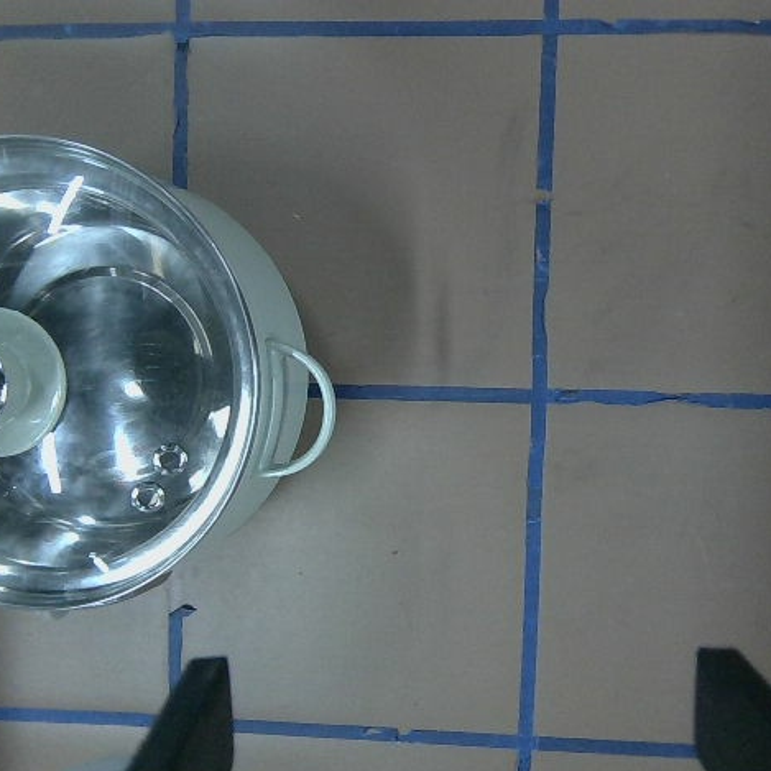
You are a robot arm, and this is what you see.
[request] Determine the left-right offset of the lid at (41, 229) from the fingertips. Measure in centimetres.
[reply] Maybe 22.1 centimeters left.
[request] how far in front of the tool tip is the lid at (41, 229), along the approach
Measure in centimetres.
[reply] 29.6 centimeters forward.
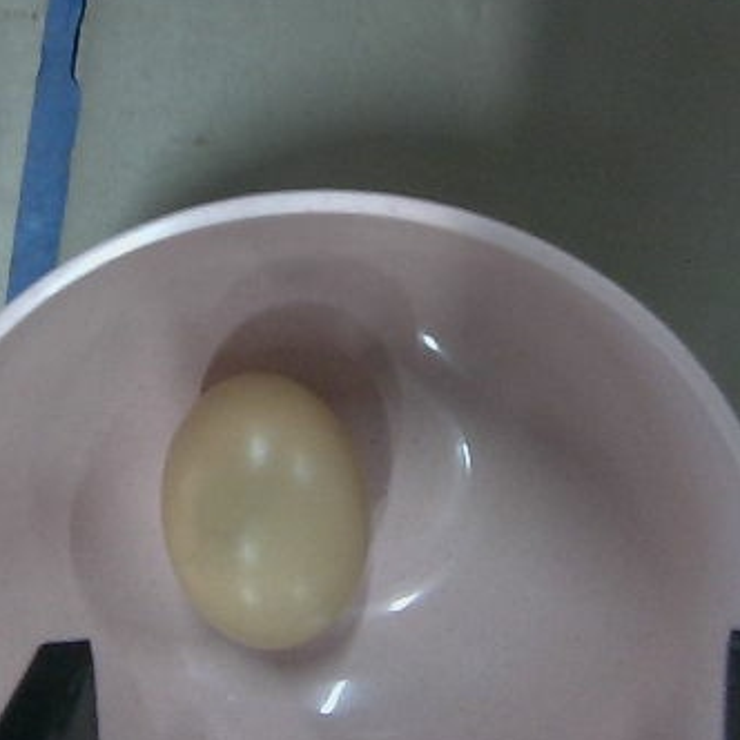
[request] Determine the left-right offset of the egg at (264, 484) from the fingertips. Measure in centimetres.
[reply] Maybe 2.4 centimeters left.
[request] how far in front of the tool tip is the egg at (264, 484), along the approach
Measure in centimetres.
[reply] 4.1 centimeters forward.
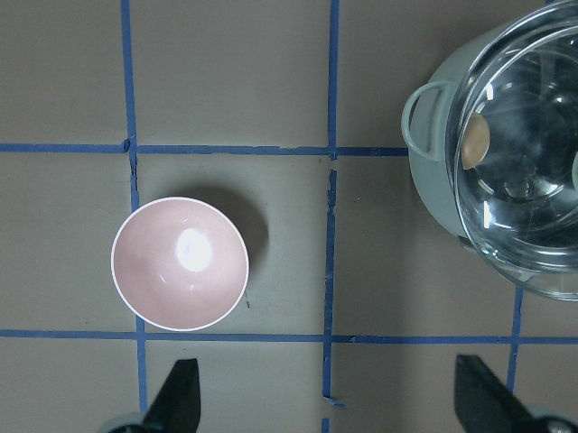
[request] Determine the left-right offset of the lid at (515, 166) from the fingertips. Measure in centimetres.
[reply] Maybe 23.6 centimeters right.
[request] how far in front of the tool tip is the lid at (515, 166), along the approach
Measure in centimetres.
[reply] 32.1 centimeters forward.
